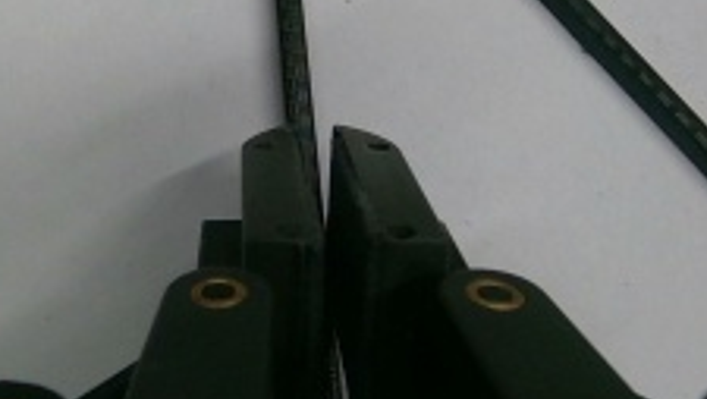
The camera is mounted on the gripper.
The camera sees point (x=639, y=237) at a depth of 13.1 cm.
Seen from the camera, point (x=548, y=29) lies at a depth of 14.5 cm.
Ranking point (x=86, y=240) and point (x=639, y=83) by depth, the farther comes out as point (x=639, y=83).
Point (x=677, y=136) is at a depth of 14.2 cm.
Point (x=284, y=76) sits 12.6 cm from the camera.
Between point (x=639, y=83) and point (x=548, y=29), the distance is 2.1 cm.
Point (x=520, y=205) sits 12.8 cm from the camera.
